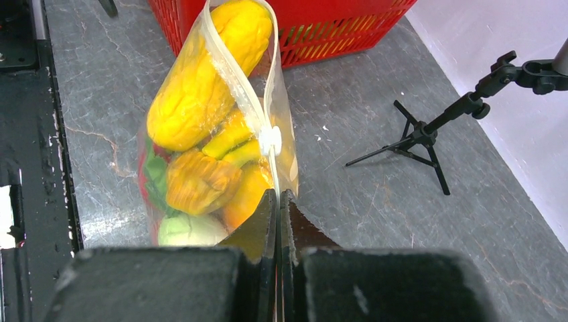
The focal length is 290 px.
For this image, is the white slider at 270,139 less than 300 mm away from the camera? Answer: yes
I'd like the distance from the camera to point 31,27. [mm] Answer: 388 mm
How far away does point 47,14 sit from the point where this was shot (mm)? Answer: 414 mm
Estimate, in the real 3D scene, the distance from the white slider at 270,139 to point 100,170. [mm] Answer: 292 mm
